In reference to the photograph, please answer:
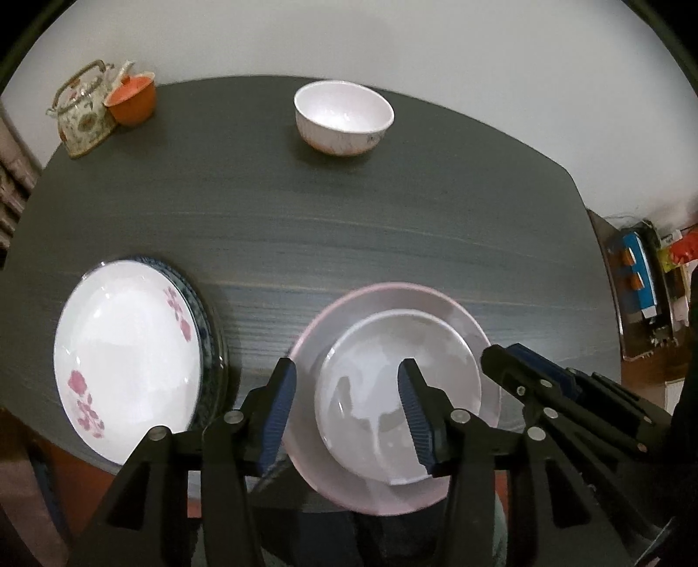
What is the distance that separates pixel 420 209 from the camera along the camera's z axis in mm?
270

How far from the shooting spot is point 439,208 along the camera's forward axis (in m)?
0.277

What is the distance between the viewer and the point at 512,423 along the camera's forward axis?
0.740 ft

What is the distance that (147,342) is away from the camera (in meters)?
0.162

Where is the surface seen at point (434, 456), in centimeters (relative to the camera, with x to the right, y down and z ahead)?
(2.6, 4.8, 6.7)

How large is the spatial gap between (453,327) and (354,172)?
7.57 inches

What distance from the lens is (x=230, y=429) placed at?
0.229ft

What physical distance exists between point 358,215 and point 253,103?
0.221 metres

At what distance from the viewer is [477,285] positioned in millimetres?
260

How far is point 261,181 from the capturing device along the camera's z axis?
23.7 cm

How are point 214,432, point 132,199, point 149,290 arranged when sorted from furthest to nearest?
point 132,199
point 149,290
point 214,432

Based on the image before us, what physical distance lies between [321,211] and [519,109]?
431 mm

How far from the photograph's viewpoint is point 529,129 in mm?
359

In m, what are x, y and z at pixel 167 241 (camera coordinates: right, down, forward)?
(-0.163, -0.049, 0.201)

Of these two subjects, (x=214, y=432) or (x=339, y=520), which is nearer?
(x=214, y=432)

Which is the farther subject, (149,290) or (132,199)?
(132,199)

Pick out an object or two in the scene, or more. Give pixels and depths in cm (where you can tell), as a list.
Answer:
- floral plate (127, 353): 15.5 cm
- orange cup (130, 98)
- dark bench (349, 235): 24.1 cm
- blue-rimmed plate (197, 305): 16.8 cm
- pink plate (462, 314)
- teapot (83, 113)

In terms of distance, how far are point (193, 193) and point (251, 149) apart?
0.081 m
